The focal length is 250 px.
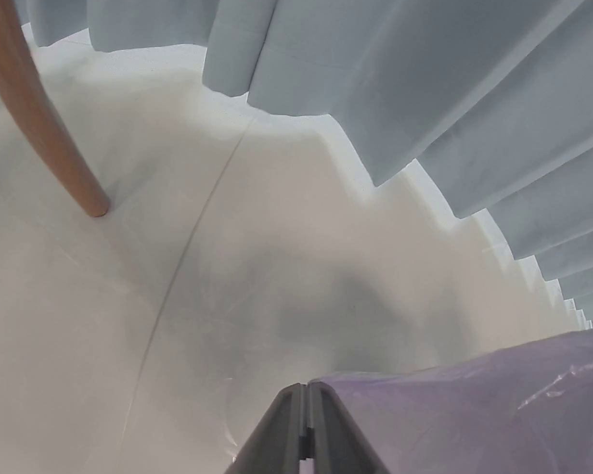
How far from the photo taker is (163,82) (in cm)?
30.2

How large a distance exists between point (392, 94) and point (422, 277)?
251 millimetres

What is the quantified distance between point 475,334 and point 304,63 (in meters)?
0.470

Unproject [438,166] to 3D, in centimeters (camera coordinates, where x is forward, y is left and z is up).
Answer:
(36.7, -22.9, 11.7)

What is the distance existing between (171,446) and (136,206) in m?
0.232

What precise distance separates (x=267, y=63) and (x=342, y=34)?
8.8cm

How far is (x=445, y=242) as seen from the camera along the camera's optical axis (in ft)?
1.267

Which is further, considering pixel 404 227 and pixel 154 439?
pixel 404 227

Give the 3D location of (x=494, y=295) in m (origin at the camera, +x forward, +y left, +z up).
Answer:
(0.398, -0.386, -0.109)

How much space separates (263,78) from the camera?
26.4 centimetres

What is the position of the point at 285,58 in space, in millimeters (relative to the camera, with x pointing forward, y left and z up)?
(241, 13, 196)

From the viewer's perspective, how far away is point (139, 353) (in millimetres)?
184

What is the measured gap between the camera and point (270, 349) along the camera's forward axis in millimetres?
228

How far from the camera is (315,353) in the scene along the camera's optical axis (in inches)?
9.50

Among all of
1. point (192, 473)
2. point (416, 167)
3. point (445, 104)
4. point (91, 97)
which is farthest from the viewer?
point (416, 167)

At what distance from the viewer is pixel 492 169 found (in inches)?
11.88

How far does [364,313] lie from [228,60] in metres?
0.332

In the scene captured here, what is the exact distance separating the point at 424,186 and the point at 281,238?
0.286m

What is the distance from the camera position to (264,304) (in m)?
0.243

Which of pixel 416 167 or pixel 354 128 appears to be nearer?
pixel 354 128

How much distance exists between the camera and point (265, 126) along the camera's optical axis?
33.2cm

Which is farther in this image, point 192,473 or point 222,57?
point 222,57

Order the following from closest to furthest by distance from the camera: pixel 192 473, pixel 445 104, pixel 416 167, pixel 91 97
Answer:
pixel 192 473 < pixel 445 104 < pixel 91 97 < pixel 416 167
